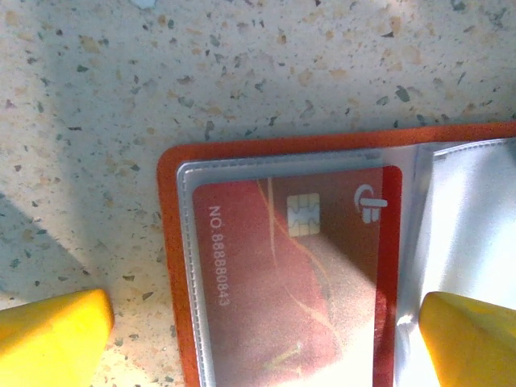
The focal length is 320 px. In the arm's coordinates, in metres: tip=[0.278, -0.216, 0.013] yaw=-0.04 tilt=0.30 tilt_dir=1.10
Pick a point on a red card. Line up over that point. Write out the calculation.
Red card: at (243, 267)
Spot straight below the gripper: (262, 308)
Error right in the picture ≈ -0.006 m
Error up in the picture ≈ 0.016 m
Picture right, in the arm's axes = (cos(yaw), sin(yaw)) = (cos(-0.04), sin(-0.04)) = (0.999, -0.040)
Picture up, in the arm's axes = (-sin(yaw), cos(yaw)) = (0.040, 0.999)
Move = error right * picture right + error up * picture up = -0.006 * (0.999, -0.040) + 0.016 * (0.040, 0.999) = (-0.005, 0.016) m
Goal = tip + move = (0.278, -0.216) + (-0.005, 0.016) = (0.273, -0.200) m
Distance to move = sqrt((-0.005)^2 + 0.016^2) = 0.017 m
Lined up to begin with (within 0.02 m)? 0.017 < 0.02, so yes
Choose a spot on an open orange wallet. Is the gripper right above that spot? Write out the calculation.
Open orange wallet: at (168, 243)
Spot straight below the gripper: (262, 308)
Error right in the picture ≈ -0.027 m
Error up in the picture ≈ 0.021 m
Picture right, in the arm's axes = (cos(yaw), sin(yaw)) = (cos(-0.04), sin(-0.04)) = (0.999, -0.040)
Picture up, in the arm's axes = (-sin(yaw), cos(yaw)) = (0.040, 0.999)
Move = error right * picture right + error up * picture up = -0.027 * (0.999, -0.040) + 0.021 * (0.040, 0.999) = (-0.026, 0.022) m
Goal = tip + move = (0.278, -0.216) + (-0.026, 0.022) = (0.252, -0.194) m
Distance to move = sqrt((-0.026)^2 + 0.022^2) = 0.034 m
Lined up (within 0.02 m)? 0.034 >= 0.02, so no
